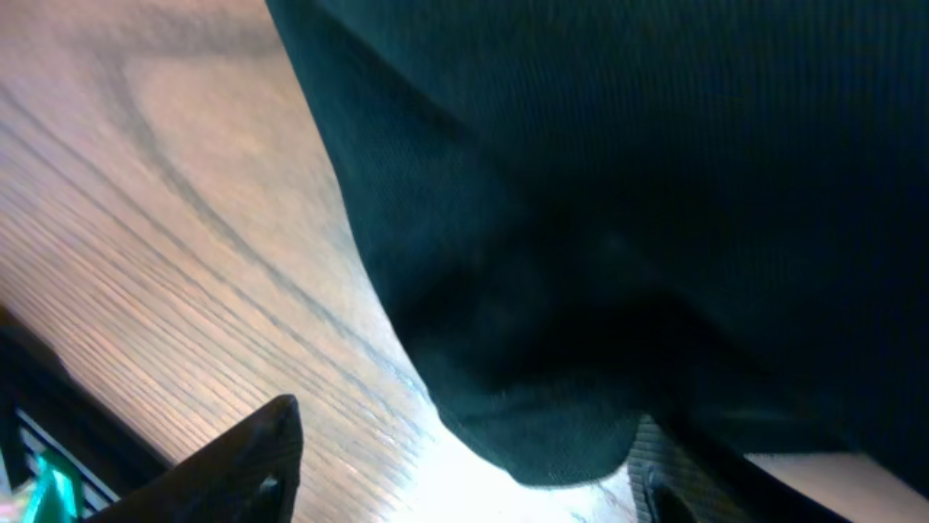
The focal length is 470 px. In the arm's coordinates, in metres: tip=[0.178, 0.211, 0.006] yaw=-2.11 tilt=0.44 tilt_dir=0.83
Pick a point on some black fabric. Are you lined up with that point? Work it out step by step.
Black fabric: at (630, 166)
Spot straight below the gripper: (485, 394)
Offset right in the image ~ 0.025 m
Offset up in the image ~ 0.052 m
Image right, in the arm's axes = (cos(yaw), sin(yaw)) = (cos(-2.11), sin(-2.11)) = (-0.513, -0.858)
Image up, in the arm's axes = (-sin(yaw), cos(yaw)) = (0.858, -0.513)
Move = offset right * image right + offset up * image up = 0.025 * (-0.513, -0.858) + 0.052 * (0.858, -0.513) = (0.032, -0.048) m
Target = tip + move = (0.178, 0.211) + (0.032, -0.048) = (0.210, 0.163) m
Length of the move = sqrt(0.032**2 + (-0.048)**2) = 0.058 m
Lined up (within 0.02 m)? 0.058 >= 0.02, so no
